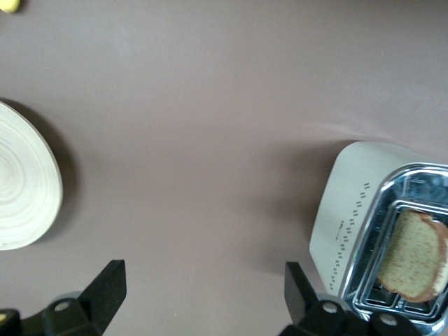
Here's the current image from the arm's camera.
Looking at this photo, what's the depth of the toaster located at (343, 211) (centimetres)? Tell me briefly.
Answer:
The distance from the camera to the toaster located at (343, 211) is 39.5 centimetres.
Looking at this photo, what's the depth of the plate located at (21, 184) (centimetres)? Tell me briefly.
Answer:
The distance from the camera to the plate located at (21, 184) is 51.0 centimetres.
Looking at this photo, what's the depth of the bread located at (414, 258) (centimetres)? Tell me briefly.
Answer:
The distance from the camera to the bread located at (414, 258) is 31.2 centimetres.
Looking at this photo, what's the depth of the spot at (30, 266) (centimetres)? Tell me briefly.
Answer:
The distance from the camera to the spot at (30, 266) is 58.1 centimetres.
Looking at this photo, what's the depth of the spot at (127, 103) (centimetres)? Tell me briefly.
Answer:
The distance from the camera to the spot at (127, 103) is 47.8 centimetres.
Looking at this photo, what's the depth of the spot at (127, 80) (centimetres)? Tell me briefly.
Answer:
The distance from the camera to the spot at (127, 80) is 46.7 centimetres.
